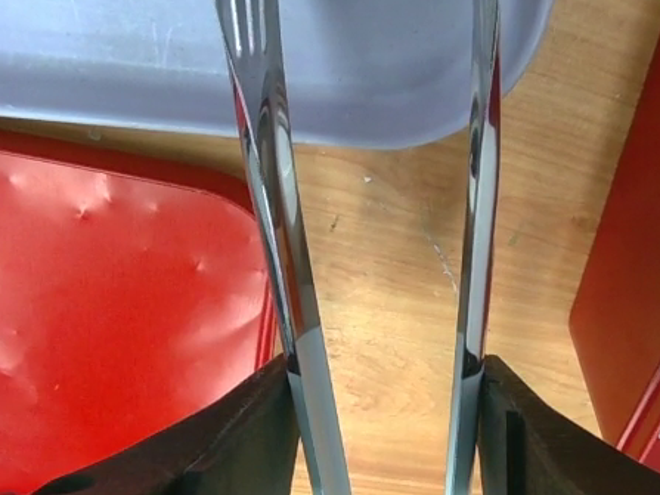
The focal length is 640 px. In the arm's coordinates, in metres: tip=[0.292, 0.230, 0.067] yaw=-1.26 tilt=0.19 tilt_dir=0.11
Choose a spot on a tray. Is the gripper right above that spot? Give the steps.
Tray: pixel (21, 25)
Going straight down, the gripper lands at: (387, 248)
Error right in the picture ~ -0.078 m
Error up in the picture ~ 0.067 m
Picture right, in the arm's axes = (cos(yaw), sin(yaw)) = (cos(-1.26), sin(-1.26)) = (0.306, -0.952)
Picture up, in the arm's axes = (-sin(yaw), cos(yaw)) = (0.952, 0.306)
Move = error right * picture right + error up * picture up = -0.078 * (0.306, -0.952) + 0.067 * (0.952, 0.306) = (0.040, 0.095) m
New position = tip + move = (0.292, 0.230) + (0.040, 0.095) = (0.332, 0.325) m
Distance to move = sqrt(0.040**2 + 0.095**2) = 0.103 m
Lined up (within 0.02 m)? 0.103 >= 0.02, so no
